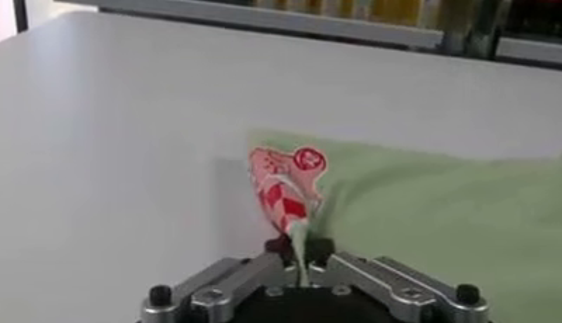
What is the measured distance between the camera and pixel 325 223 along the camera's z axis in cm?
27.7

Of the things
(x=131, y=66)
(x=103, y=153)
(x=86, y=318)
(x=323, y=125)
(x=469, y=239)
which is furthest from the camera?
(x=131, y=66)

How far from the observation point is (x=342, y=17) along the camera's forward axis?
3.343ft

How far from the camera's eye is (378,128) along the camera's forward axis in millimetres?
381

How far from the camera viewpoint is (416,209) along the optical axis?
0.277 meters

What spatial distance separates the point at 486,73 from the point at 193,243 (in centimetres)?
43.4

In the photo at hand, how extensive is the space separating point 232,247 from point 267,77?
24.1 cm

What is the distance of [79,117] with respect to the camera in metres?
0.335

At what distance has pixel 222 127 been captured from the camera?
35.1 cm

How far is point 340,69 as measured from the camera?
490 millimetres

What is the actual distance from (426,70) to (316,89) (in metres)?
0.156

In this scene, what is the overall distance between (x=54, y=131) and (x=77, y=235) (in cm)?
11.3

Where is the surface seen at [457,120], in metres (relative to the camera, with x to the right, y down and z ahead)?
(0.156, -0.037, 0.413)

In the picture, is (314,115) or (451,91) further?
(451,91)

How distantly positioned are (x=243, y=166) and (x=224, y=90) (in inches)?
4.86

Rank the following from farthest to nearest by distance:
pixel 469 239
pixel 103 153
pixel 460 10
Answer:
pixel 460 10 > pixel 103 153 > pixel 469 239

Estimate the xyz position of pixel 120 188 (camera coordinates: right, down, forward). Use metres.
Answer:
(-0.094, 0.016, 0.269)

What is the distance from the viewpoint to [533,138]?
0.400m

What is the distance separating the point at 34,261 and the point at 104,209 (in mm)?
46

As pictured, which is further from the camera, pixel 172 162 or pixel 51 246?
pixel 172 162

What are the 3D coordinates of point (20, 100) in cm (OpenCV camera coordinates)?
(-19.7, -4.6, 34.2)

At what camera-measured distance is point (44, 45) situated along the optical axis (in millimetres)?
445

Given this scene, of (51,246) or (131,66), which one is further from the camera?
(131,66)
